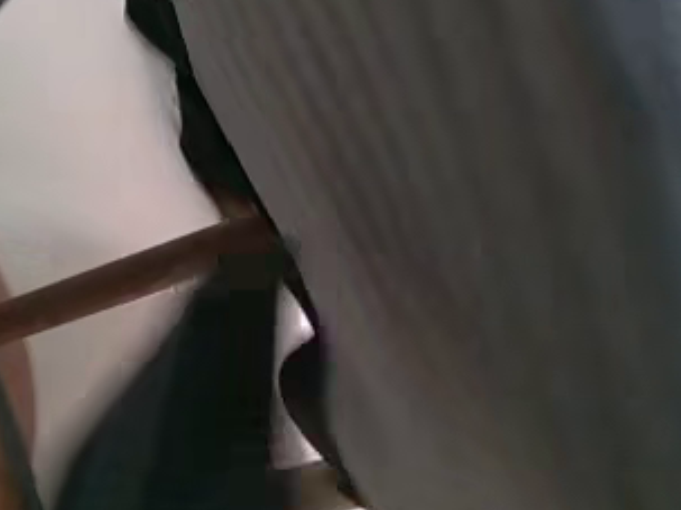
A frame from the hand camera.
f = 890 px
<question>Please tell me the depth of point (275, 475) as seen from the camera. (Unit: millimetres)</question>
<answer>73</answer>
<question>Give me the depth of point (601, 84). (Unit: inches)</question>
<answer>2.5</answer>
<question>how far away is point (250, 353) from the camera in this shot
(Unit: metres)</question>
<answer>0.080</answer>
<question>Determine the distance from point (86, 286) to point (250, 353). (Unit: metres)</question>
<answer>0.186</answer>
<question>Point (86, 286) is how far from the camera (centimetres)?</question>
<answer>25.4</answer>
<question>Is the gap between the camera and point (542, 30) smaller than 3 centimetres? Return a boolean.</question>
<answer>false</answer>
